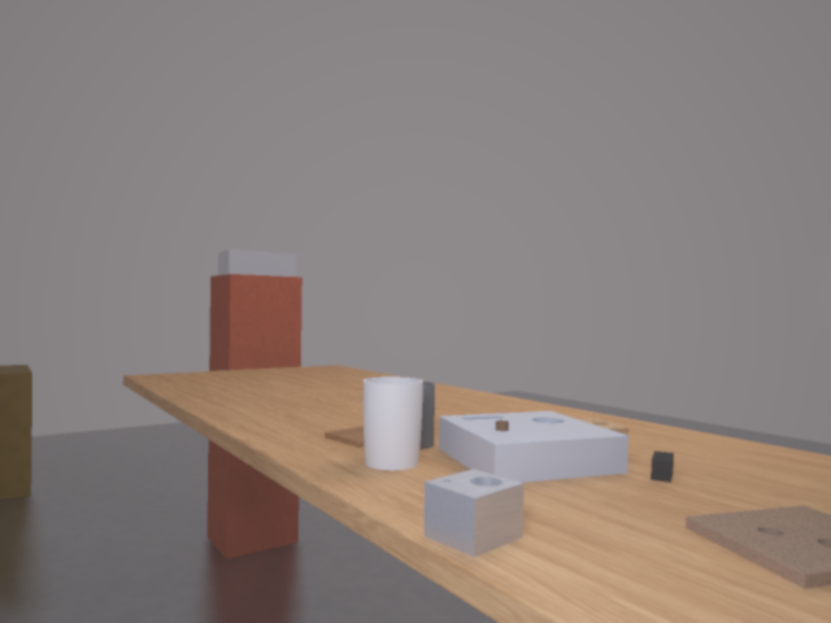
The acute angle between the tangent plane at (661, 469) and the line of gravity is 0°.
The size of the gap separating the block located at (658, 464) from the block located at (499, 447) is 3 centimetres.
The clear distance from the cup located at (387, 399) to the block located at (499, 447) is 5 centimetres.
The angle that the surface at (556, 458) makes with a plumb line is 0°.
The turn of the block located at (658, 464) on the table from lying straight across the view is 64°.
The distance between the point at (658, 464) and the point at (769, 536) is 22 centimetres.
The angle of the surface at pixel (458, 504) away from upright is 0°.
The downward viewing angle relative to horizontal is 0°.
